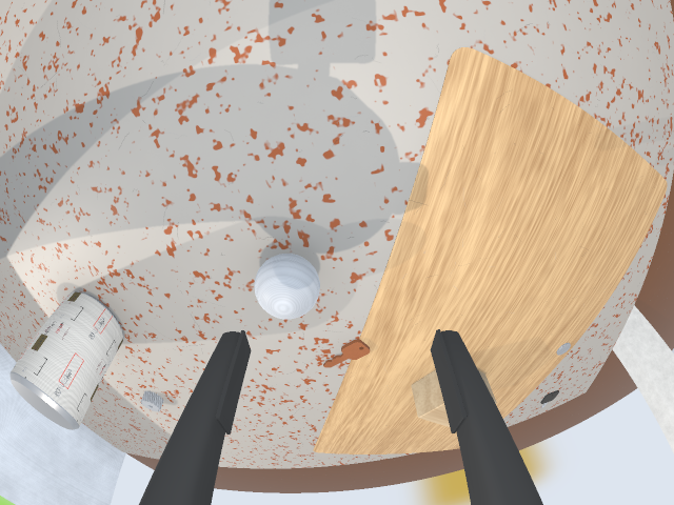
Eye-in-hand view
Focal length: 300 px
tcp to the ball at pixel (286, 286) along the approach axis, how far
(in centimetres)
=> 5.8 centimetres
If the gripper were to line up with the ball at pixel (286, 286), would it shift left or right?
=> left
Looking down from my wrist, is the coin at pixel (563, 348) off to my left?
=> no
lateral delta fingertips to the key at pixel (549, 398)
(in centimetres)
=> 31.6 centimetres right
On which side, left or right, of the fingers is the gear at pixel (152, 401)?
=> left
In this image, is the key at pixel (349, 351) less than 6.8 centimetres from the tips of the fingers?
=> no
